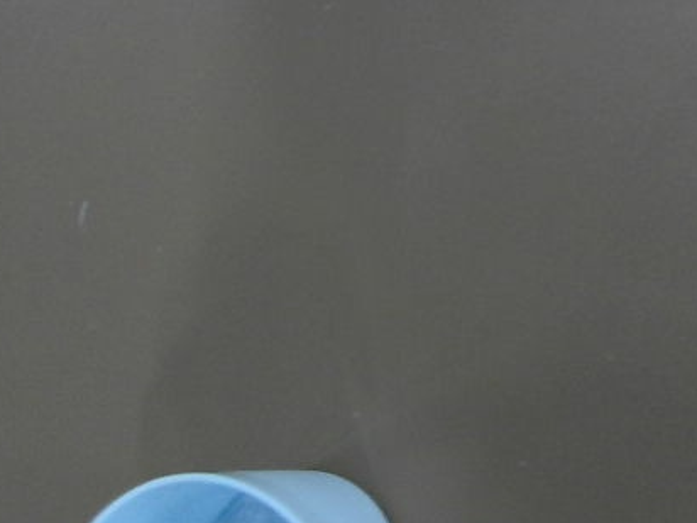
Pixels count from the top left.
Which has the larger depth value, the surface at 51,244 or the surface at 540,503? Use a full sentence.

Of the surface at 51,244 and the surface at 540,503, the more distant from the viewpoint is the surface at 51,244.

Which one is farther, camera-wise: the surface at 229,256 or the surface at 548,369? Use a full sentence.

Between the surface at 229,256 and the surface at 548,369, the one lying at greater depth is the surface at 229,256.

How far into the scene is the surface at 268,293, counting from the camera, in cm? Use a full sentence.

The distance from the camera to the surface at 268,293 is 27.8 cm.

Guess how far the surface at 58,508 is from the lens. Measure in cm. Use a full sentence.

From where the picture was taken, the surface at 58,508 is about 29.9 cm away.

